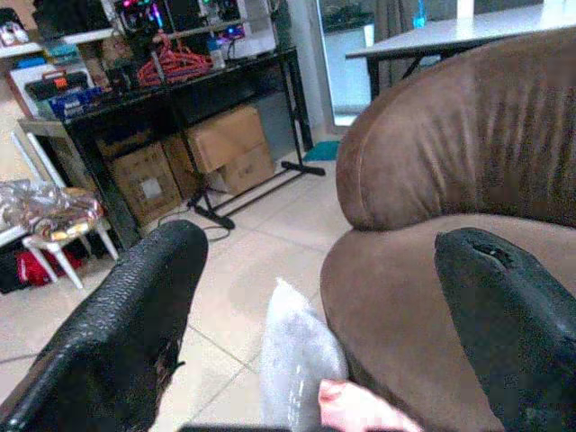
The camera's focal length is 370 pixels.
d(the point at [31, 151], the point at [172, 209]) (mm)	715
the point at [534, 372] depth (from camera) (mm)	64
the point at [534, 372] / the point at [401, 319] distance (mm)	551
estimated depth of the point at [523, 65] (mm)	716
which nearer the point at [401, 319] or the point at [438, 373]	point at [438, 373]
